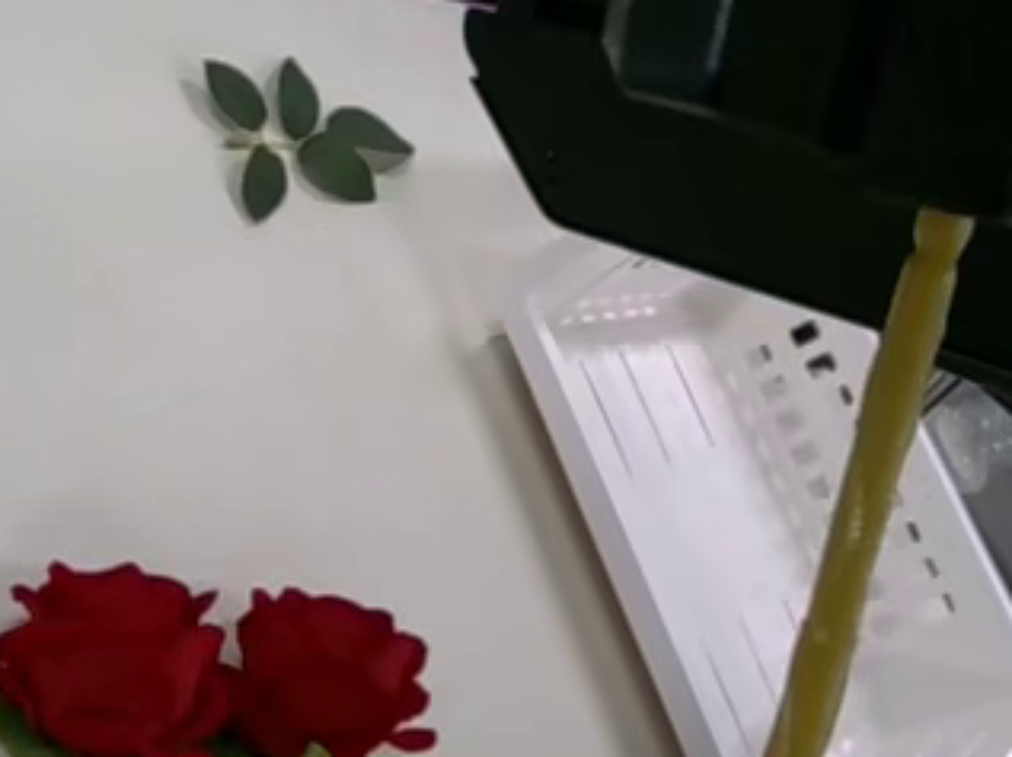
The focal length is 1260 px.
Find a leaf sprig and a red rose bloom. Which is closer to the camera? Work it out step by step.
Leaf sprig: pixel (346, 154), depth ≈ 71.3 cm
Red rose bloom: pixel (129, 665), depth ≈ 40.8 cm
Compare the depths: 40.8 < 71.3
Closer: red rose bloom
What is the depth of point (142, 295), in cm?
56.4
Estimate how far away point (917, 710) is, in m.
0.827
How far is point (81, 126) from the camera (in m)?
0.588
